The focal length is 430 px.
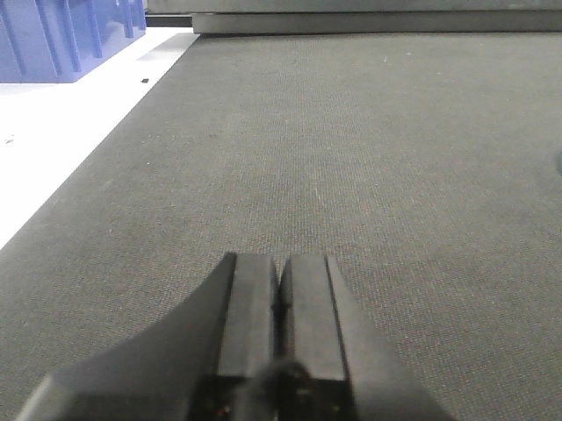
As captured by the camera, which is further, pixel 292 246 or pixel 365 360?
pixel 292 246

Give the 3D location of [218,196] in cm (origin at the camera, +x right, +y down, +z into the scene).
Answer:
(-4.6, 0.5, 37.9)

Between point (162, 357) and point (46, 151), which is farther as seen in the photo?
point (46, 151)

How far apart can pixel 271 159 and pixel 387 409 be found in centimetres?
38.4

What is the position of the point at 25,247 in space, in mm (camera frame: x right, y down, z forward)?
(-184, 42, 326)

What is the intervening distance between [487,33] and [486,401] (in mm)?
873

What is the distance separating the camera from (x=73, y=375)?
0.063 meters

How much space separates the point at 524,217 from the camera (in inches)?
13.39

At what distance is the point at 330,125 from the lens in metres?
0.508

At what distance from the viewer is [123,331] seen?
0.253m

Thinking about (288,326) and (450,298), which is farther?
(450,298)

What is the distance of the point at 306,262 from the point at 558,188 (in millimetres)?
363

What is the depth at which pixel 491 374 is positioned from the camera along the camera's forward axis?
22.3 cm

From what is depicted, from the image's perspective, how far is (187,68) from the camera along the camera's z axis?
2.412ft

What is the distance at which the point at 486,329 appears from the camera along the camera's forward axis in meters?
0.248

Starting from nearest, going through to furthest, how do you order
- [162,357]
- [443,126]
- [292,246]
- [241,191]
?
[162,357] → [292,246] → [241,191] → [443,126]

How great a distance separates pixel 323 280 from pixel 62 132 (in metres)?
0.557

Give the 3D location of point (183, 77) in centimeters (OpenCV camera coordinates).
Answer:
(-14.0, -18.2, 69.6)

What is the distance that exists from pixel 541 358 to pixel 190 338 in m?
0.231

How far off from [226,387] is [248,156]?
383mm

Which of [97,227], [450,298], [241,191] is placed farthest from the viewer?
[241,191]

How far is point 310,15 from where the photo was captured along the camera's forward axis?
90.7 centimetres

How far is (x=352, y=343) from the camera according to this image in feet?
0.257
